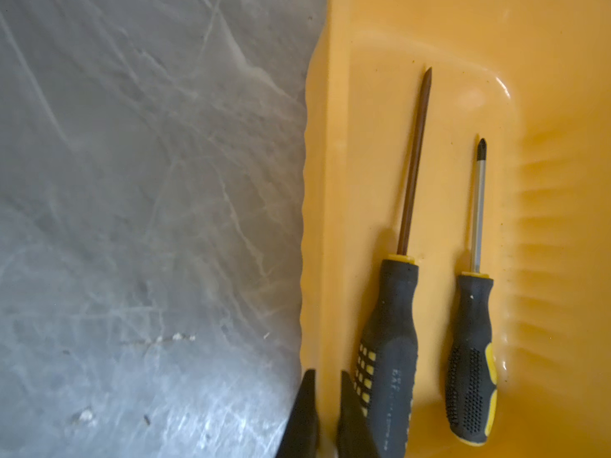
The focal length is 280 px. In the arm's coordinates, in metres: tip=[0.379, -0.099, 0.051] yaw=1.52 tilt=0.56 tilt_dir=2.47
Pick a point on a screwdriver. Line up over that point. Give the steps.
Screwdriver: pixel (387, 348)
Where the gripper would land: (290, 334)
Gap right in the picture ~ 0.041 m
Gap up in the picture ~ -0.005 m
Picture right, in the arm's axes = (cos(yaw), sin(yaw)) = (cos(1.52), sin(1.52)) = (0.051, 0.999)
Picture up, in the arm's axes = (-sin(yaw), cos(yaw)) = (-0.999, 0.051)
Move = gap right * picture right + gap up * picture up = 0.041 * (0.051, 0.999) + (-0.005) * (-0.999, 0.051) = (0.007, 0.041) m
New position = tip + move = (0.379, -0.099) + (0.007, 0.041) = (0.386, -0.058) m
Length of the move = sqrt(0.007**2 + 0.041**2) = 0.042 m
Lined up already (within 0.02 m)? 0.042 >= 0.02, so no
